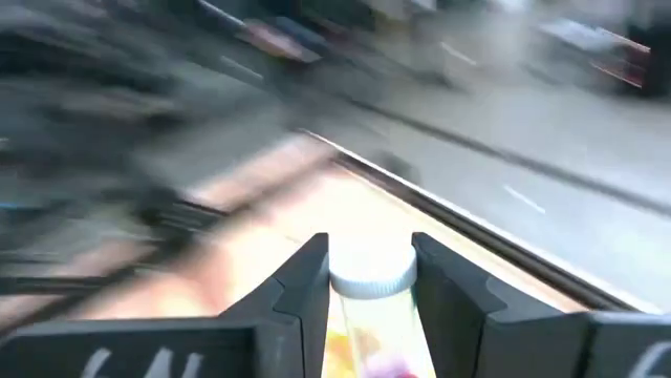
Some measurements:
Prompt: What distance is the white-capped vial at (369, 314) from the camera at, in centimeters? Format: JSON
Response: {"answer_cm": 9.6}

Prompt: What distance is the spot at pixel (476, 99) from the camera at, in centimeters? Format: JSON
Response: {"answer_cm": 256.1}

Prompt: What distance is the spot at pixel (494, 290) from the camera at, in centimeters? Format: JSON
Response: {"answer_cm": 6.7}

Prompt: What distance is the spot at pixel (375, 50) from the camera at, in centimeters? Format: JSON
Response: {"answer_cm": 361.5}

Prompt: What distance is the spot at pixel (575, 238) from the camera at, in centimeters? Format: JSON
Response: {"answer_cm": 141.4}

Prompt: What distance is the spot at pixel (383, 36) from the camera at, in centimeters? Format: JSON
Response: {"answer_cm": 357.9}

